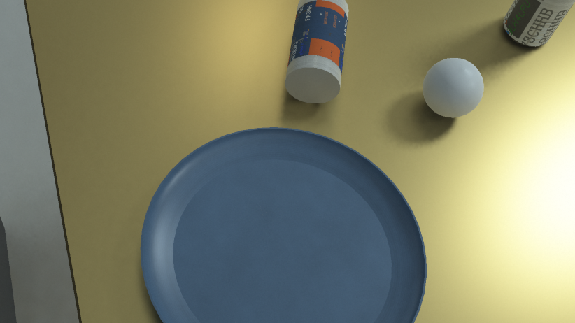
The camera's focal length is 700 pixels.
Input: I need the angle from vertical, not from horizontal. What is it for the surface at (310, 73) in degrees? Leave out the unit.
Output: 0
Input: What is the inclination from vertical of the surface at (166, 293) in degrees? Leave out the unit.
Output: 65
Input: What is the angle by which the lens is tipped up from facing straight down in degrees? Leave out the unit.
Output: 34
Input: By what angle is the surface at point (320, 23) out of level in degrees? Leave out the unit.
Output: 6
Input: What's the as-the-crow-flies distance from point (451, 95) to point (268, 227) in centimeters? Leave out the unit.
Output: 21.1
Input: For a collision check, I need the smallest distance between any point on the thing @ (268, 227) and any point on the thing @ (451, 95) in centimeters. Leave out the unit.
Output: 9.2
